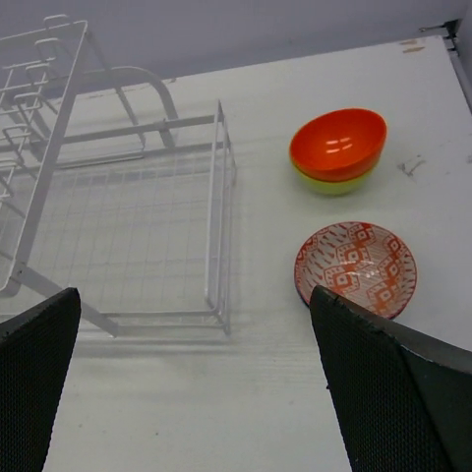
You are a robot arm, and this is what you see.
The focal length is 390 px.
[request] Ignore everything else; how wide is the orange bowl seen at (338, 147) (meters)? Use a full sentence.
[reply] A gripper closing on the orange bowl seen at (338, 147) needs an opening of about 0.111 meters.
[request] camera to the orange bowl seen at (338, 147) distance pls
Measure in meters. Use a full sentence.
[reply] The estimated depth of the orange bowl seen at (338, 147) from the camera is 0.502 meters.
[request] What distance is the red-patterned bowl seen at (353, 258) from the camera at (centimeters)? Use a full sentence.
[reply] The red-patterned bowl seen at (353, 258) has a depth from the camera of 44.1 centimeters.
